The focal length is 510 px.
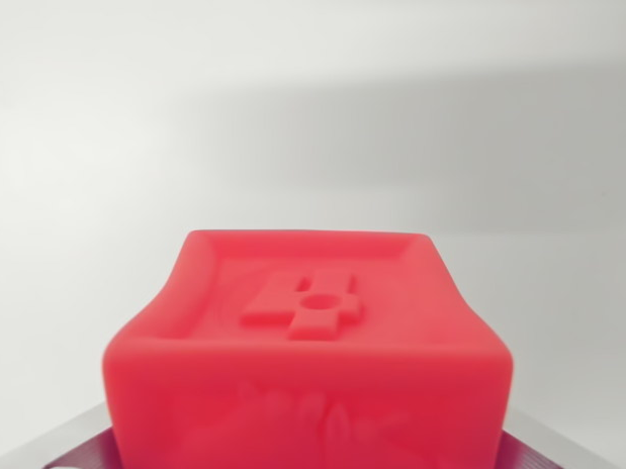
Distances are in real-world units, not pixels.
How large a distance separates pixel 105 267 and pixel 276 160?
0.095m

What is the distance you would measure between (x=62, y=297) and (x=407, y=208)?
167 mm

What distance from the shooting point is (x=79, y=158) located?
227 millimetres

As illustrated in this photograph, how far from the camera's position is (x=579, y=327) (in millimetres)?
247

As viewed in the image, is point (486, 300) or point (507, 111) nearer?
point (507, 111)

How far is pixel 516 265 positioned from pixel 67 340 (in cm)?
21.7

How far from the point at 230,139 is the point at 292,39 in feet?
0.162

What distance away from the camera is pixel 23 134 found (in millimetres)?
224

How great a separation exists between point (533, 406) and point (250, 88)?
20.8cm

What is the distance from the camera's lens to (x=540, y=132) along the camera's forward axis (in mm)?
222

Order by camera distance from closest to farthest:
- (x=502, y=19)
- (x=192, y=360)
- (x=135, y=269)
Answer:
(x=192, y=360)
(x=502, y=19)
(x=135, y=269)

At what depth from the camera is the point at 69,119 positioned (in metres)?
0.222

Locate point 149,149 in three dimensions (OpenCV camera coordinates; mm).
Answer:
(-72, -37, 225)

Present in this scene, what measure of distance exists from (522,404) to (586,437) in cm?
4.0

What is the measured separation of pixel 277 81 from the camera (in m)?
0.217

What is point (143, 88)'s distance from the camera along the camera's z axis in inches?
8.60

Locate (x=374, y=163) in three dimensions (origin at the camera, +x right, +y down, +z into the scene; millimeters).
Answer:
(27, -32, 226)

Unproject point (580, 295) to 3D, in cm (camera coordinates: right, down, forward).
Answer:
(12.7, 2.9, 24.3)

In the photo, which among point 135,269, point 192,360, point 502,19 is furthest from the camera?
point 135,269

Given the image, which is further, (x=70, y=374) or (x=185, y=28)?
(x=70, y=374)

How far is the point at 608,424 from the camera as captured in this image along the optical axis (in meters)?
0.262

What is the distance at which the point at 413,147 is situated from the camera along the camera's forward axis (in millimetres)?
225

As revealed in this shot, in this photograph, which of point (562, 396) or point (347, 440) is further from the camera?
point (562, 396)
